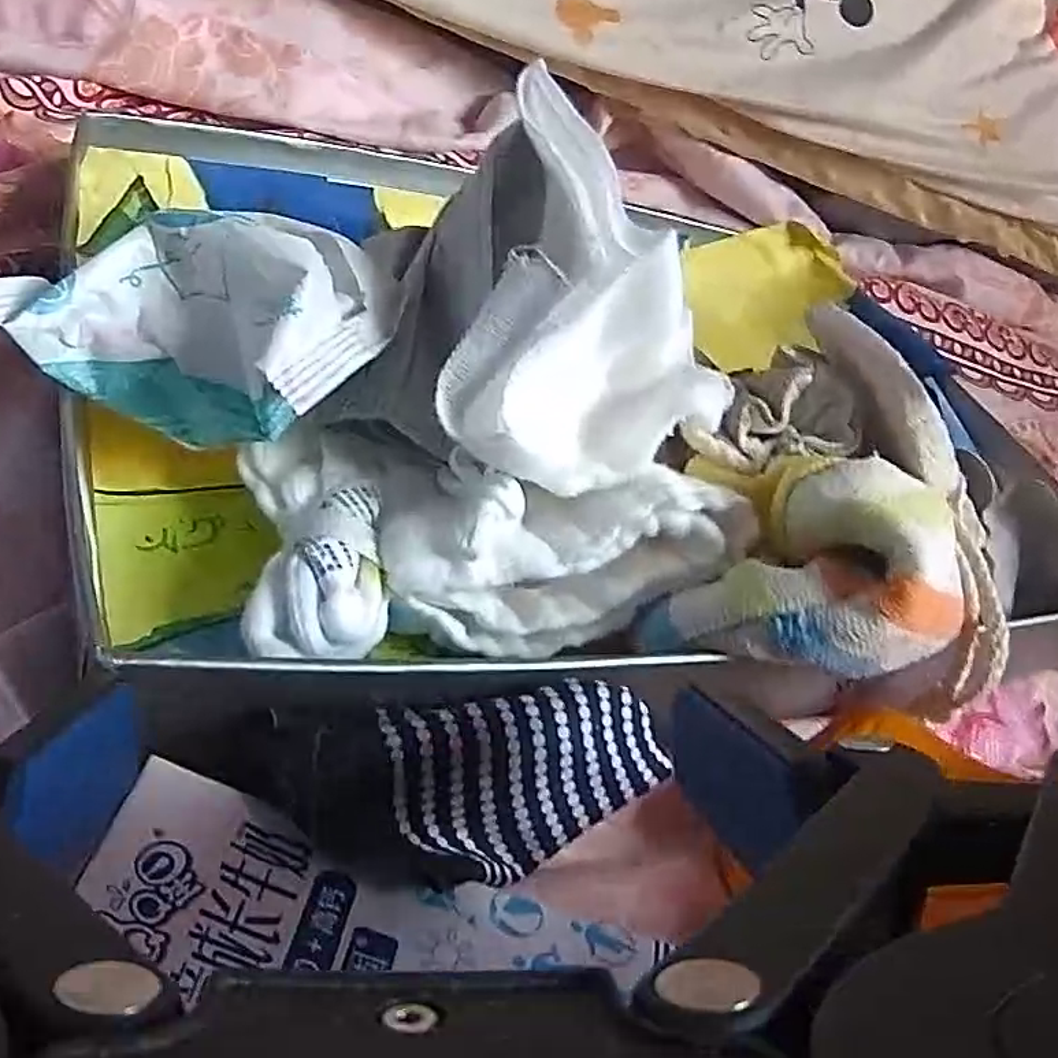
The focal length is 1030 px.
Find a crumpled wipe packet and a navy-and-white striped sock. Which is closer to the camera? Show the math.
Crumpled wipe packet: pixel (181, 326), depth ≈ 22.0 cm
Navy-and-white striped sock: pixel (523, 771), depth ≈ 17.5 cm
Depths: 17.5 < 22.0
Answer: navy-and-white striped sock
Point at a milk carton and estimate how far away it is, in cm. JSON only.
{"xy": [236, 901], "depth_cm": 14.5}
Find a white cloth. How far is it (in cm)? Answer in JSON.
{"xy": [619, 353], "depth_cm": 21.8}
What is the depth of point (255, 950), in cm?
14.0
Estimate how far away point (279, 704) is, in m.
0.18
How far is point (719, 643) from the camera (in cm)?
21.0
